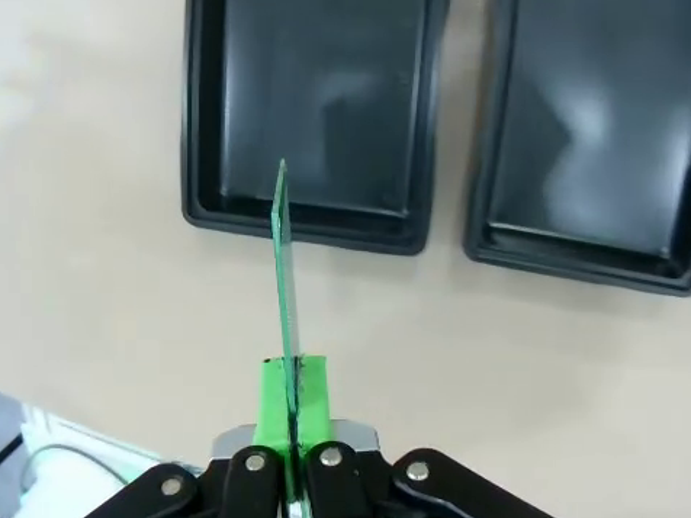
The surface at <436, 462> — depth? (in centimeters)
Approx. 10.0 centimeters

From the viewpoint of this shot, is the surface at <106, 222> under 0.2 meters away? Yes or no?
No

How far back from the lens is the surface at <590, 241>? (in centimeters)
Approx. 28.0 centimeters

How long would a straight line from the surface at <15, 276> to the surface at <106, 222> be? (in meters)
Approx. 0.120 meters

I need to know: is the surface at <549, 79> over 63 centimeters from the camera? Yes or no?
No

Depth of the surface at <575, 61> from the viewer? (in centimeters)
Approx. 25.1 centimeters

